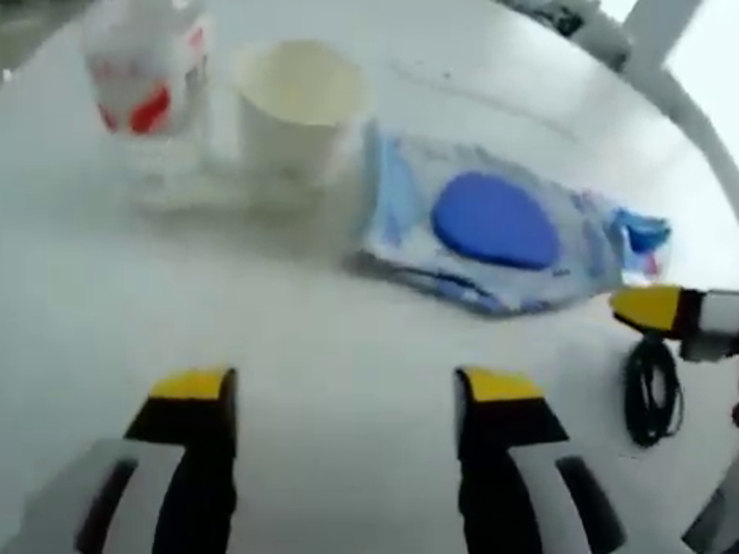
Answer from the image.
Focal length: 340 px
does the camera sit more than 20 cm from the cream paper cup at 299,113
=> No.
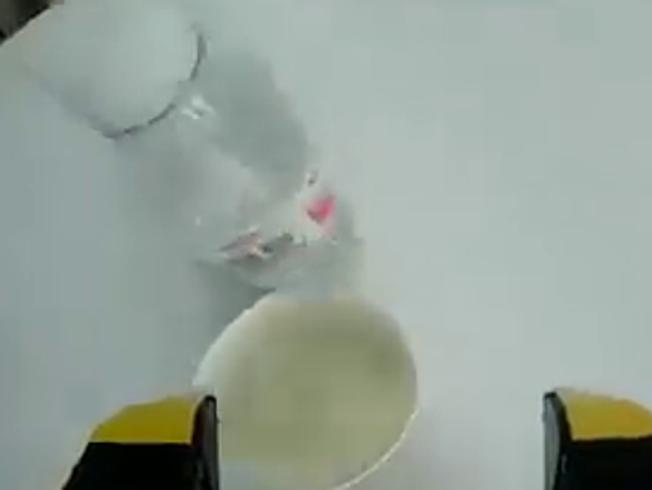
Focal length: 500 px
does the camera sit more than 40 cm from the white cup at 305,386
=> No.
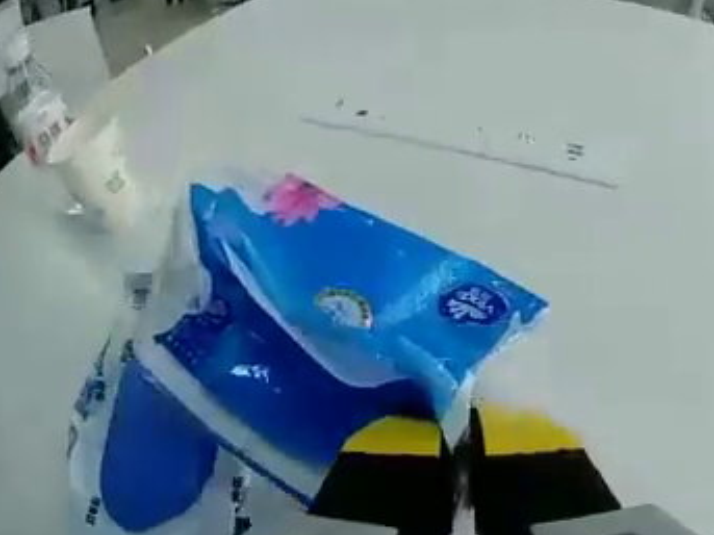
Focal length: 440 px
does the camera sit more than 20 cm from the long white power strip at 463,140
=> Yes.
